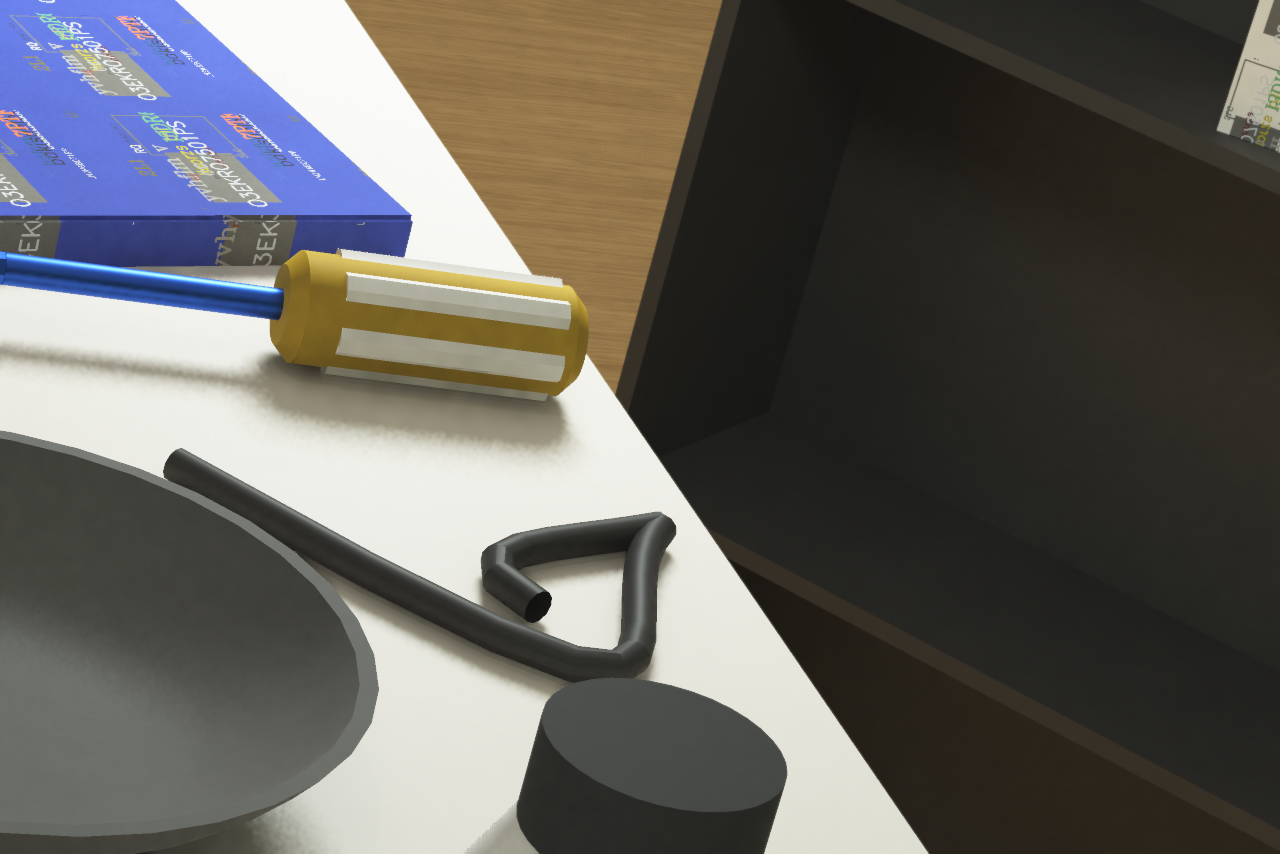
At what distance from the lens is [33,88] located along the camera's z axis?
32.39 inches

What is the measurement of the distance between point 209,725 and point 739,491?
1.42 metres

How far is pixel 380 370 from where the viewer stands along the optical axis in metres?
0.76

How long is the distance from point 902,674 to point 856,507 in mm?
119

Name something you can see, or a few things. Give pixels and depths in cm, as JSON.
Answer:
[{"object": "screwdriver", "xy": [372, 316], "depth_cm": 74.7}]

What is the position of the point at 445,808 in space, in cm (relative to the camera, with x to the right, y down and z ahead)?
(-3.0, 5.9, 62.2)

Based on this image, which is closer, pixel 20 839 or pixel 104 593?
pixel 20 839

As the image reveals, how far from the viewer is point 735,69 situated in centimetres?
193.2

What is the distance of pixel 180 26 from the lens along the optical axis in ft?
2.88

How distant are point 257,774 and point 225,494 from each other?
0.10 meters

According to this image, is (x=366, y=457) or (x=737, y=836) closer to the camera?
(x=737, y=836)

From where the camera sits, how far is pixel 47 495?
2.125 feet

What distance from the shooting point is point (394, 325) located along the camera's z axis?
0.75 meters

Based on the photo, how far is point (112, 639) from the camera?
2.077 feet

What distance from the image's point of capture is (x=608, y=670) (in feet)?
2.19

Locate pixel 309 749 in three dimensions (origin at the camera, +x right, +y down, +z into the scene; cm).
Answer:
(-4.9, 4.8, 59.4)

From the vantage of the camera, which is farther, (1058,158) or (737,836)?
(1058,158)
